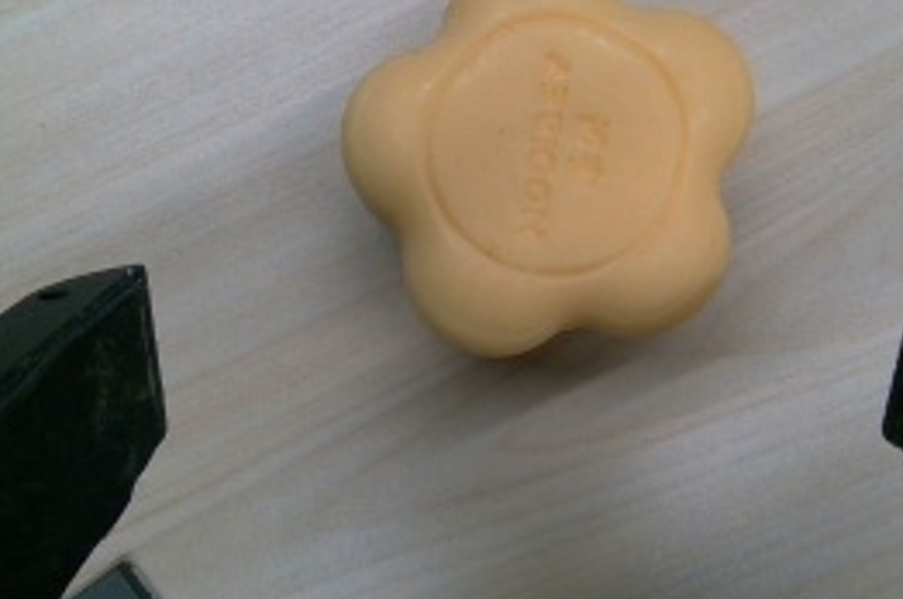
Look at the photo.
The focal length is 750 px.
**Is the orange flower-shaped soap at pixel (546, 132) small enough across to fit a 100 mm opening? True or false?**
True.

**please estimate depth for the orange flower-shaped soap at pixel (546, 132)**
Around 111 mm.

